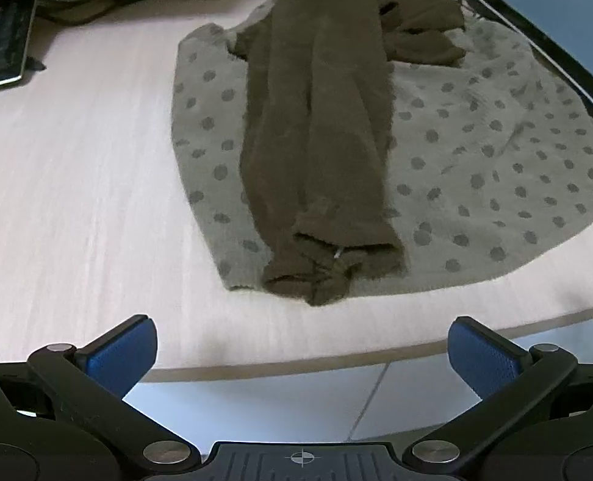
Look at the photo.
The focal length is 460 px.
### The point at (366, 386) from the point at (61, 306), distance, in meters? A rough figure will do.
approx. 0.16 meters

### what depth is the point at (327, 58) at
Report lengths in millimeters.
approx. 282 millimeters

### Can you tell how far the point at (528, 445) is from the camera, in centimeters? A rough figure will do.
approx. 6 centimeters

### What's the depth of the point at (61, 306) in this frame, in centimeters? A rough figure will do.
approx. 21 centimeters

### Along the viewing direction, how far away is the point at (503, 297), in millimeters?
approx. 225 millimeters

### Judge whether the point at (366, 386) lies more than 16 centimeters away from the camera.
yes

